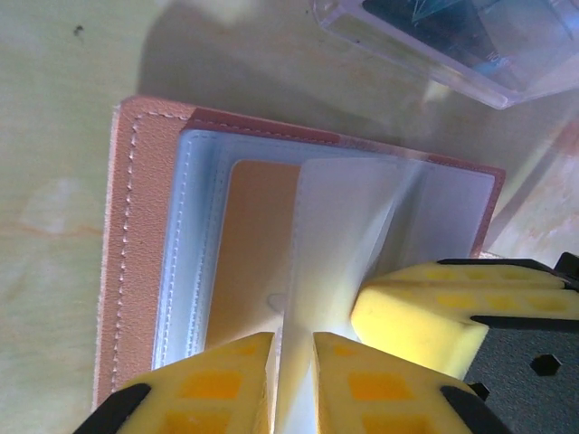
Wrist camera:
Prompt: Tell me the coordinates of the yellowish-tan card in the camera's frame of reference, where the axes are x forward, y right, z up, in mm.
Response: (95, -8, -10)

